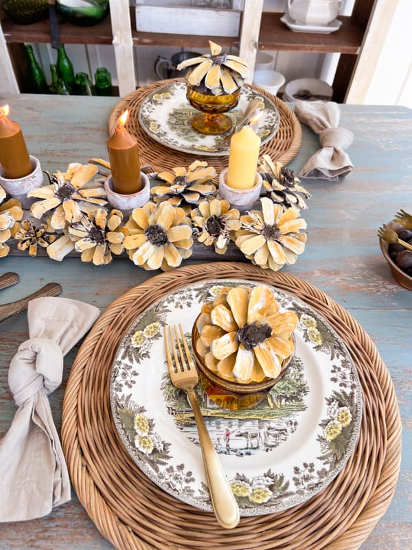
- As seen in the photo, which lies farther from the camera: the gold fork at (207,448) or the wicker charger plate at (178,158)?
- the wicker charger plate
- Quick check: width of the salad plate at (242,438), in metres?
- 0.267 metres
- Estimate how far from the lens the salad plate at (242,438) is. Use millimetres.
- 643 millimetres
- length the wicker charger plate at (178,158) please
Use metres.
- 0.330 metres
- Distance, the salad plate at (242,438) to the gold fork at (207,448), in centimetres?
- 4.8 centimetres
